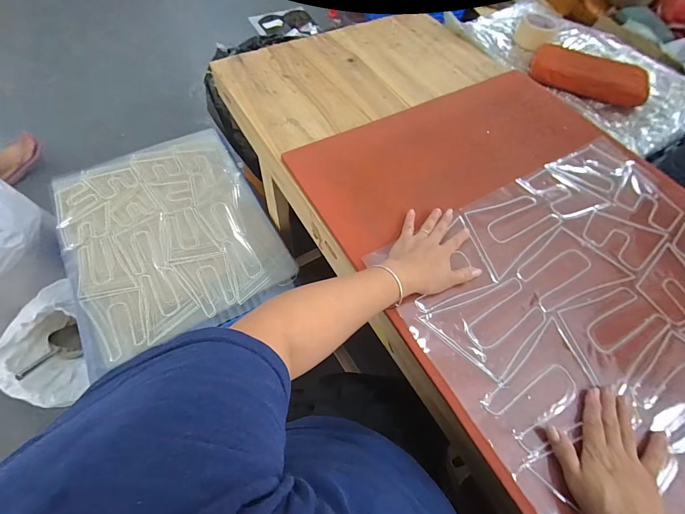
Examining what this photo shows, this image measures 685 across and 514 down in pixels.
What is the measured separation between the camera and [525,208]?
0.551 meters

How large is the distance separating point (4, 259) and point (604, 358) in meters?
1.259

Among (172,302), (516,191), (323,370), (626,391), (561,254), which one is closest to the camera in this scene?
(626,391)

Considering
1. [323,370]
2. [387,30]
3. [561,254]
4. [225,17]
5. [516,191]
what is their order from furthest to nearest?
[225,17]
[323,370]
[387,30]
[516,191]
[561,254]

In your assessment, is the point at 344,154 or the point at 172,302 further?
the point at 172,302

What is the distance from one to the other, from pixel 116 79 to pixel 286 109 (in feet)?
5.767

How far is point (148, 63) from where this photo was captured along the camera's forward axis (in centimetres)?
183.6

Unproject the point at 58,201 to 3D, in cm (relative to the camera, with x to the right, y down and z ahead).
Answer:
(-72.4, -14.2, 82.8)

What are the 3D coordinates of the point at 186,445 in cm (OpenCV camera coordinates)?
(-6.2, 7.5, 12.8)

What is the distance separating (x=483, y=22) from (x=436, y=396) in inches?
43.19

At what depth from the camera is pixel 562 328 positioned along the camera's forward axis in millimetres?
442

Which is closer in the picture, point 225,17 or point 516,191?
point 516,191

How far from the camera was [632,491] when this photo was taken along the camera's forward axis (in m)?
0.327

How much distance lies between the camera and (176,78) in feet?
5.904

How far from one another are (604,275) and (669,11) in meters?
1.784

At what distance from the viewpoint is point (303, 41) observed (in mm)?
783

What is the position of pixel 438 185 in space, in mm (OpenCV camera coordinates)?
(161, -119, 544)

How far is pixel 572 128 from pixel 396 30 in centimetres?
48.6

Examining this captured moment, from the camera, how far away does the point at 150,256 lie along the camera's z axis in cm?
76.9

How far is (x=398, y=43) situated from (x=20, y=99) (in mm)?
2124

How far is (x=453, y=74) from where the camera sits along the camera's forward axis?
750mm

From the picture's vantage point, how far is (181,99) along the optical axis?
1724 millimetres

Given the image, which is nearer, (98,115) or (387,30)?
(387,30)
